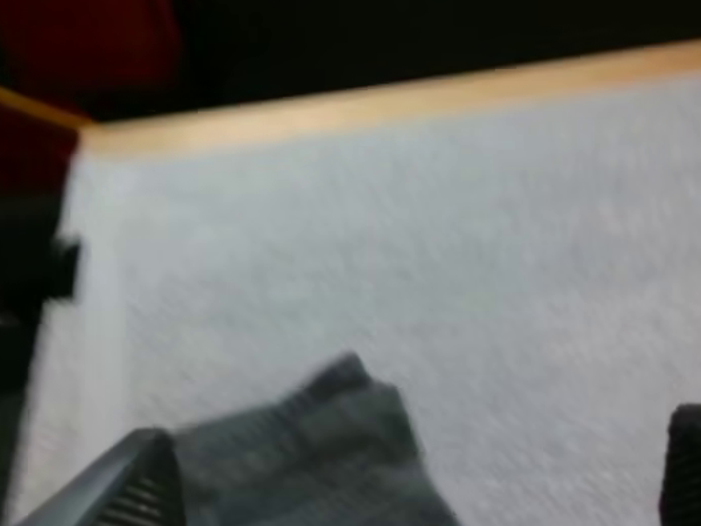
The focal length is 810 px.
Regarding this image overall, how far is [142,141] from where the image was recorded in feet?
2.56

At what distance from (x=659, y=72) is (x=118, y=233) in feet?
1.69

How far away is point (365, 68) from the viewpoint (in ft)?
4.12

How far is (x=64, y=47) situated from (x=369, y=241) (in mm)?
838

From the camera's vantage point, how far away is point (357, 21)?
1255 millimetres

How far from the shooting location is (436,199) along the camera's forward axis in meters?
0.68

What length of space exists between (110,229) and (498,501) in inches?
15.75

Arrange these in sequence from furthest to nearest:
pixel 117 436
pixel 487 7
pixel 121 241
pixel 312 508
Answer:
pixel 487 7 > pixel 121 241 > pixel 117 436 > pixel 312 508

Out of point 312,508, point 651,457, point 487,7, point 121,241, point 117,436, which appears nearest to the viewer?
point 312,508

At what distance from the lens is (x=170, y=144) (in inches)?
30.42

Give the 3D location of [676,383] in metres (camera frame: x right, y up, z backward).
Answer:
(0.215, -0.079, -0.528)

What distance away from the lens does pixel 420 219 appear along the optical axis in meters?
0.66

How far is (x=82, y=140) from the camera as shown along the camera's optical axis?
31.37 inches

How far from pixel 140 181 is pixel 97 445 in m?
0.27

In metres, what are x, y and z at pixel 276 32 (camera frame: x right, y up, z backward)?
(-0.114, 0.359, -1.278)

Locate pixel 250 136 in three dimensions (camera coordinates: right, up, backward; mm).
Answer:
(-94, 119, -767)

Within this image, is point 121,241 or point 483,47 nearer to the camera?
point 121,241

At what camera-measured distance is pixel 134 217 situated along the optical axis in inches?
27.71

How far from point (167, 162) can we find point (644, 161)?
42.2cm

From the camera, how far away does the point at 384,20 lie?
1249 millimetres

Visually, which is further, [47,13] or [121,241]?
[47,13]

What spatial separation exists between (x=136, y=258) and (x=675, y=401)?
42.4 centimetres

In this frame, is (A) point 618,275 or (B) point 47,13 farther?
(B) point 47,13
